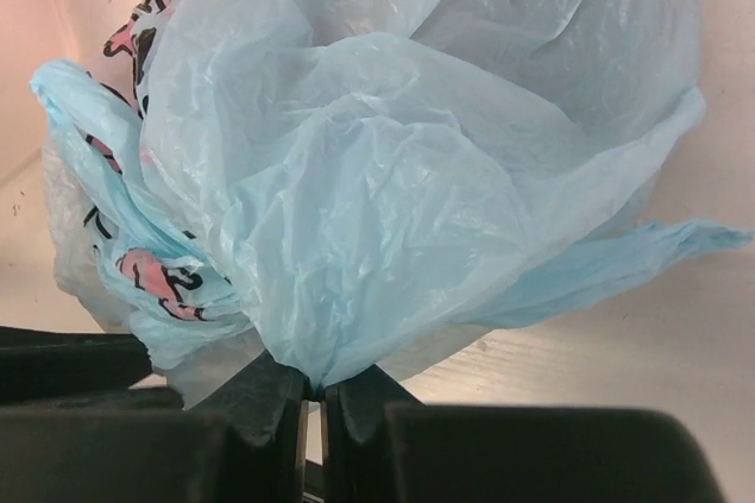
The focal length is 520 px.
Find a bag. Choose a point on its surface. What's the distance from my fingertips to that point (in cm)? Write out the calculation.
Where the fingertips would meet: pixel (313, 323), depth: about 14.9 cm
Bag: pixel (395, 189), depth: about 11.1 cm
Ahead = object depth - fingertip depth = 11.1 - 14.9 = -3.8 cm
Right of the fingertips: about 1.8 cm
Down from the fingertips: about -3.3 cm
Distance = sqrt(ahead^2 + right^2 + down^2) = sqrt((-3.8)^2 + 1.8^2 + (-3.3)^2) = 5.3 cm
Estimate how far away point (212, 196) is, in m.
0.117
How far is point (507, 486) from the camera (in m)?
0.030
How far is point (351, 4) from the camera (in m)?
0.151
